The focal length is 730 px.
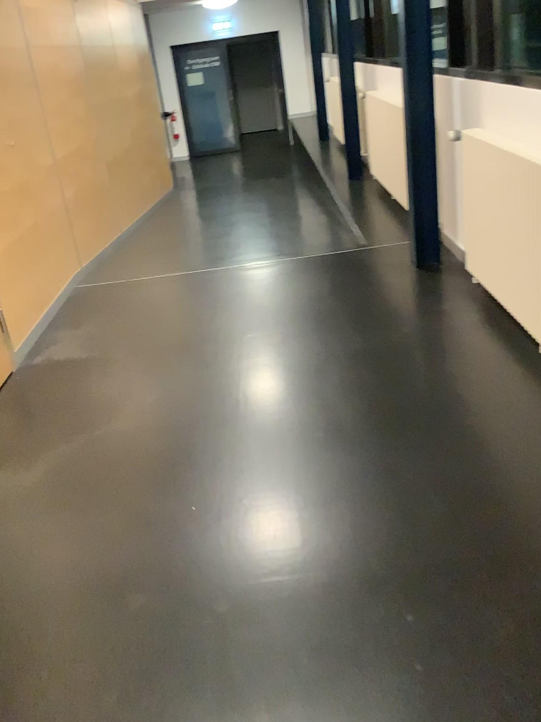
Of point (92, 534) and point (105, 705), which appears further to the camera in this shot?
point (92, 534)

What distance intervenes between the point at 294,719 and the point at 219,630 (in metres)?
0.34

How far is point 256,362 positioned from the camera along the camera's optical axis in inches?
135

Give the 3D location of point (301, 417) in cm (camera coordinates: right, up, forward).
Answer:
(12, -22, 289)

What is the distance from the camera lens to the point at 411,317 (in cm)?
370

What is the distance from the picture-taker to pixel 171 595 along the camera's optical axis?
6.76 ft

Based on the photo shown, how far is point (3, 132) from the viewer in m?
4.04

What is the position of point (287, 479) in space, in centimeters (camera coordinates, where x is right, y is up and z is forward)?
(6, -40, 252)

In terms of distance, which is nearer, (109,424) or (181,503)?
(181,503)

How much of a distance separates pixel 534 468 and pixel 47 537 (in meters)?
1.59

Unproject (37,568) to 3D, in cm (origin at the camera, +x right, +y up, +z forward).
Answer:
(-71, -63, 225)

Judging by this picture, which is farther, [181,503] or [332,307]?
[332,307]

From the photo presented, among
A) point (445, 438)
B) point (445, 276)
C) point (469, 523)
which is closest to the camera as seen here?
point (469, 523)

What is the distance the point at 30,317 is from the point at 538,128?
2.84 meters

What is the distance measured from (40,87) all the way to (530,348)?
3.63 meters

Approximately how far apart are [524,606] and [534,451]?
722 millimetres

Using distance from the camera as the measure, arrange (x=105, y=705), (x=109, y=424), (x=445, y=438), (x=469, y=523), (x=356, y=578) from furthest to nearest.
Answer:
(x=109, y=424), (x=445, y=438), (x=469, y=523), (x=356, y=578), (x=105, y=705)

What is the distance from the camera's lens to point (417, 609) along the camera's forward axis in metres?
1.89

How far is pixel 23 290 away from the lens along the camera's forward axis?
4.09 m

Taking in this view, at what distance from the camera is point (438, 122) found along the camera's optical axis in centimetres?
422

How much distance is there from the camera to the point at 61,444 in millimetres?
2950

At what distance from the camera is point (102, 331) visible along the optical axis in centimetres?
408

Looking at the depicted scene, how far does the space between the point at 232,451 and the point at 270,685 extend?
1093 millimetres
